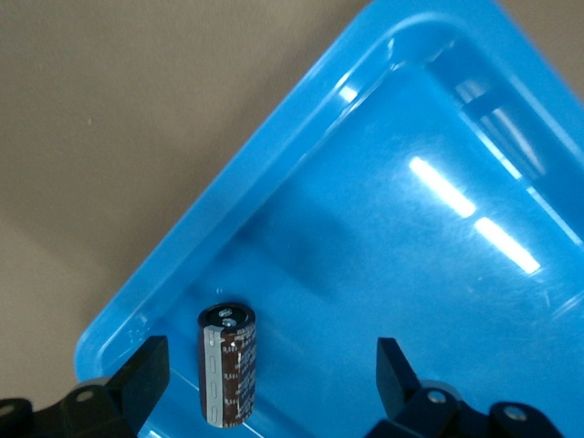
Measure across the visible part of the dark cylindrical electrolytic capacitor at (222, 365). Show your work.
True size ≈ 3.0 cm
Edges: (199, 365), (255, 365)
Size in the image = 255 - 199 = 56 px
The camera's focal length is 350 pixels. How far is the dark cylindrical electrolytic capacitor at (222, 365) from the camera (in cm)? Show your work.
Depth = focal length · true size / size in the image = 350 · 3.0 / 56 = 18.8 cm
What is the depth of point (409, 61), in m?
0.156
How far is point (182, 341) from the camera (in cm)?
20.8
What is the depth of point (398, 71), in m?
0.160
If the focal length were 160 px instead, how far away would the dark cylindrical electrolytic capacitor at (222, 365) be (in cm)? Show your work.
Depth = focal length · true size / size in the image = 160 · 3.0 / 56 = 8.6 cm
